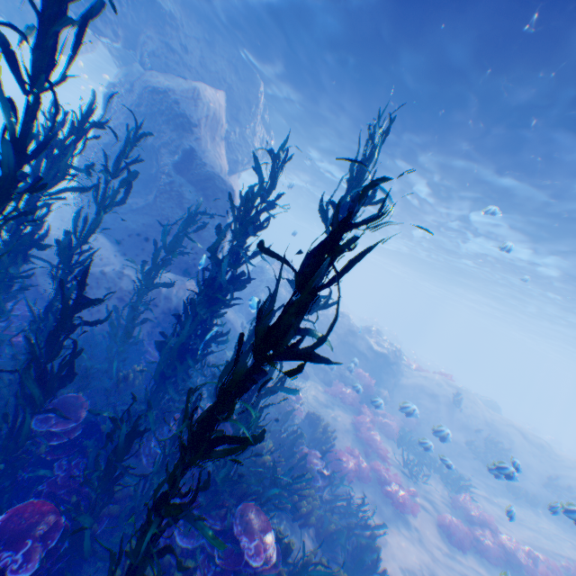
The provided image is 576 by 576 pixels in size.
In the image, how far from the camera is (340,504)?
8.41m

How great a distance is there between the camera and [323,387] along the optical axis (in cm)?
1460

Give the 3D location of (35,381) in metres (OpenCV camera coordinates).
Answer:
(-3.55, 1.31, 4.05)

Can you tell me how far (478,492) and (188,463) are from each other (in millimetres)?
17037

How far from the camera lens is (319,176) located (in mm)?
23750

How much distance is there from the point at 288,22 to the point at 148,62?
19.1 feet

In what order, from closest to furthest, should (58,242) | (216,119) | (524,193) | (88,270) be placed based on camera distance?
(88,270), (58,242), (216,119), (524,193)

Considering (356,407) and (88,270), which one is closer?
(88,270)

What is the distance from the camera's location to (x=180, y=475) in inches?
104

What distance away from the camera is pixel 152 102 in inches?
410

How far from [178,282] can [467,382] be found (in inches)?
2382

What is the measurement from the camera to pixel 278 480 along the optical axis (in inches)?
260

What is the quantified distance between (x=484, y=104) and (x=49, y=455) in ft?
46.1

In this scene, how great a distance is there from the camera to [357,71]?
33.0 feet

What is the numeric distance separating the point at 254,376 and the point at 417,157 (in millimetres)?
14382

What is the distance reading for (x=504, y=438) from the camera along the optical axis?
1733 centimetres

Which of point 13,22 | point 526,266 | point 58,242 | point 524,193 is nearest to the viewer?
point 58,242

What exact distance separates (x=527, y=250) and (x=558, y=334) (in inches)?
1170

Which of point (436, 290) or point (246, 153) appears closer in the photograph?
point (246, 153)

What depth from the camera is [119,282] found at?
9.45 m

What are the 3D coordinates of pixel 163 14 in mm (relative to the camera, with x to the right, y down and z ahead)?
(-4707, -10314, 10875)

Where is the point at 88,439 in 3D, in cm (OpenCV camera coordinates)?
(-434, 330, 627)

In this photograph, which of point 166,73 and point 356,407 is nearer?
point 166,73
